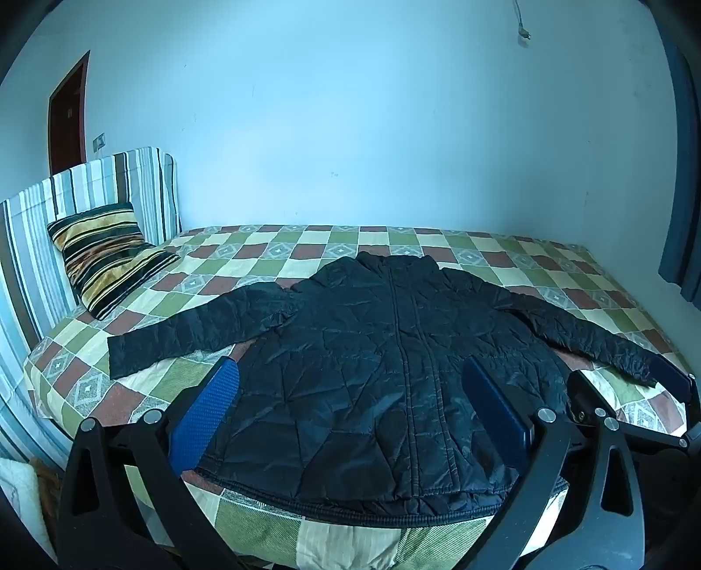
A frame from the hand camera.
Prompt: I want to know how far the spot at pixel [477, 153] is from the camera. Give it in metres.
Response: around 0.832 metres

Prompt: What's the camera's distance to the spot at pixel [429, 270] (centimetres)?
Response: around 64.9 centimetres

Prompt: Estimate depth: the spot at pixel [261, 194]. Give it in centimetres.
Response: around 102.4 centimetres

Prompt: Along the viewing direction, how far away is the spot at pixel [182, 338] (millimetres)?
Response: around 435 millimetres

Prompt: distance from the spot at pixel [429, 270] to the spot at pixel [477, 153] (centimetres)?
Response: around 55.0 centimetres

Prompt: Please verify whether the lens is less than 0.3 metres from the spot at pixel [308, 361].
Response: no

